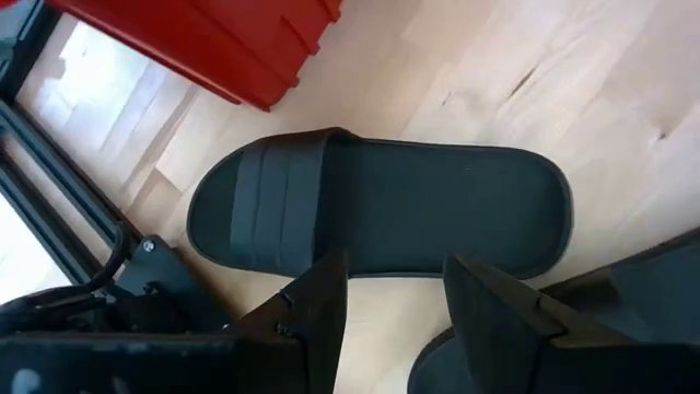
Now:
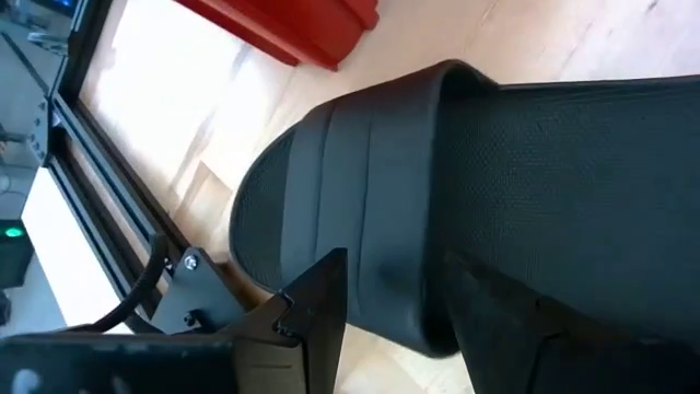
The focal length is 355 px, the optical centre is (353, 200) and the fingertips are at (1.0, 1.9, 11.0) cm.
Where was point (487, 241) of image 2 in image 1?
[355, 228]
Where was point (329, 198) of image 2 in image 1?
[263, 203]
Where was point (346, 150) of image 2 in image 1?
[275, 173]
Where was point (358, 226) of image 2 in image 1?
[280, 223]
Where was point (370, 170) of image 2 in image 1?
[288, 187]
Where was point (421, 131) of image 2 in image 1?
[317, 167]
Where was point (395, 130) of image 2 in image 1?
[303, 165]
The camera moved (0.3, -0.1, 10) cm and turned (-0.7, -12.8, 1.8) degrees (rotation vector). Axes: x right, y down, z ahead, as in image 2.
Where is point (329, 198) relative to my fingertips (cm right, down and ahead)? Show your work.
Same point in image 1: (263, 203)
Lens distortion: small
Corrected for the turn = (263, 203) rotated by (0.7, 12.8, -1.8) degrees = (344, 200)
Parallax in x = 344 - 329 = 15 px
Pixels from centre = 344 - 353 = -9 px
Depth = (focal length * move right - pixels from centre * move ahead) / parallax = (355 * 0.3 - (-9) * 10) / 15 = (106.5 - (-90)) / 15 = 196.5 / 15 = 13.1 cm
Right of the camera = (x - centre x) * depth / focal length = (329 - 353) * 13.1 / 355 = -0.9 cm
Down from the camera = (y - centre y) * depth / focal length = (198 - 200) * 13.1 / 355 = -0.1 cm
Offset = (right, down, depth) - fingertips = (-0.9, -0.1, 13.1) - (1.0, 1.9, 11.0) = (-1.9, -2.0, 2.1) cm
Between the fingers? no
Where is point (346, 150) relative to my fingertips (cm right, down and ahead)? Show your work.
Same point in image 1: (275, 173)
Lens distortion: small
Corrected for the turn = (275, 173) rotated by (0.7, 12.8, -1.8) degrees = (355, 170)
Parallax in y = 170 - 150 = 20 px
Pixels from centre = 170 - 200 = -30 px
Depth = (focal length * move down - pixels from centre * move ahead) / parallax = (355 * (-0.1) - (-30) * 10) / 20 = (-35.5 - (-300)) / 20 = 264.5 / 20 = 13.2 cm
Right of the camera = (x - centre x) * depth / focal length = (346 - 353) * 13.2 / 355 = -0.3 cm
Down from the camera = (y - centre y) * depth / focal length = (150 - 200) * 13.2 / 355 = -1.9 cm
Offset = (right, down, depth) - fingertips = (-0.3, -1.9, 13.2) - (1.0, 1.9, 11.0) = (-1.3, -3.8, 2.2) cm
Between the fingers? no
